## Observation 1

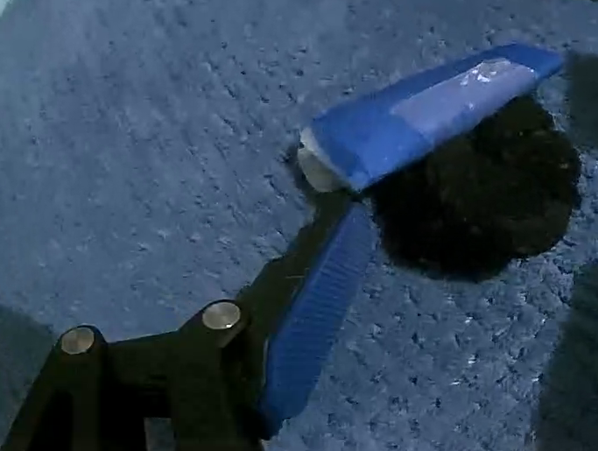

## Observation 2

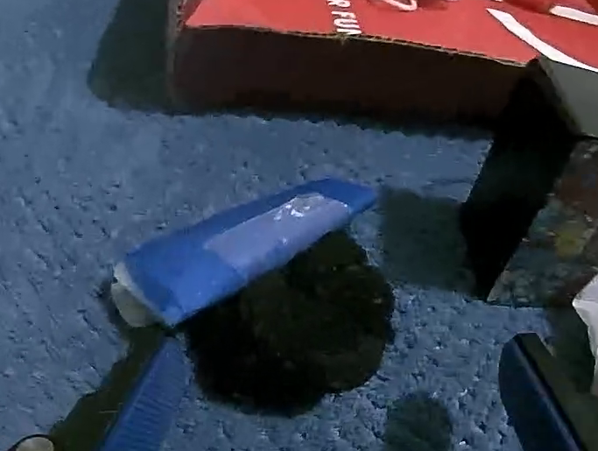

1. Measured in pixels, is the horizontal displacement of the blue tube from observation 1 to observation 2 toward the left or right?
Left.
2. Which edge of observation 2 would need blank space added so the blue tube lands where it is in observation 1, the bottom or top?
Bottom.
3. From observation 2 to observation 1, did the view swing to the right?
No.
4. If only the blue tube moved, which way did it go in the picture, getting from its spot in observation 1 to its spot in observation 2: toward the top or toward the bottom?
Toward the bottom.
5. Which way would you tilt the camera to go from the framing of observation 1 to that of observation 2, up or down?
Up.
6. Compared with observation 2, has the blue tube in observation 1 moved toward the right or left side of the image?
Right.
